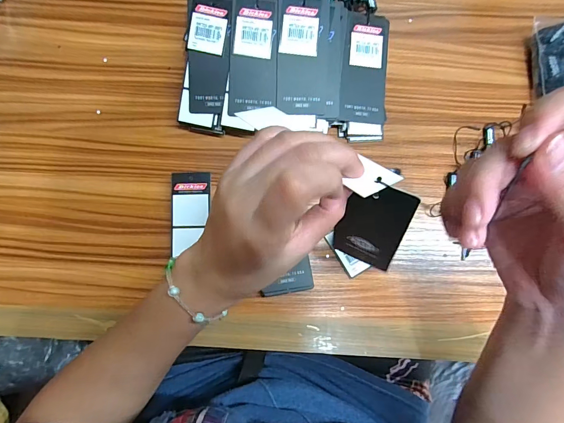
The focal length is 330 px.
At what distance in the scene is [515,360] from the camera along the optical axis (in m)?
0.223

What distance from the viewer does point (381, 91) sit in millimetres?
362

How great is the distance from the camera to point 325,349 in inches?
12.96

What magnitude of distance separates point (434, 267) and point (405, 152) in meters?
0.125

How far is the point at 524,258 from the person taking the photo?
0.618ft

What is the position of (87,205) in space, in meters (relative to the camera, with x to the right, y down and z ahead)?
(-0.201, -0.006, 0.336)

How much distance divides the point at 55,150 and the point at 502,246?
0.404 metres

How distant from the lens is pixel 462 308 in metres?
0.343

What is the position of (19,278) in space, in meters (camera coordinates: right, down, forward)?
(-0.263, 0.068, 0.320)

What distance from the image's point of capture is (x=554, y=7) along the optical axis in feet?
1.345

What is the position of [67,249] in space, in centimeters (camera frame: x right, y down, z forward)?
(-21.7, 3.9, 32.6)

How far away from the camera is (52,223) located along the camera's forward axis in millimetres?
329

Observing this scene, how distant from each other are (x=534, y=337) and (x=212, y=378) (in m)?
0.318

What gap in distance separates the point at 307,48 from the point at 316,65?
17 millimetres

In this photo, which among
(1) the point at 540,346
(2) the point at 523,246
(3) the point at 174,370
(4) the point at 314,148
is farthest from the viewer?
(3) the point at 174,370

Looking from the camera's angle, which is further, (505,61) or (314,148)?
(505,61)

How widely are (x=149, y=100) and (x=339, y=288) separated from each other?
0.284 m

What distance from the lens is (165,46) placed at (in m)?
0.376

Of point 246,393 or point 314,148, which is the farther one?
point 246,393

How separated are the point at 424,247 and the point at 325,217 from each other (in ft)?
0.663

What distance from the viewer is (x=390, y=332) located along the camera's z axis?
337 millimetres

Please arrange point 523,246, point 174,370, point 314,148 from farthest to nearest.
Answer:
point 174,370
point 523,246
point 314,148

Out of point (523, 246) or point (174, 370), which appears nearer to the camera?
point (523, 246)
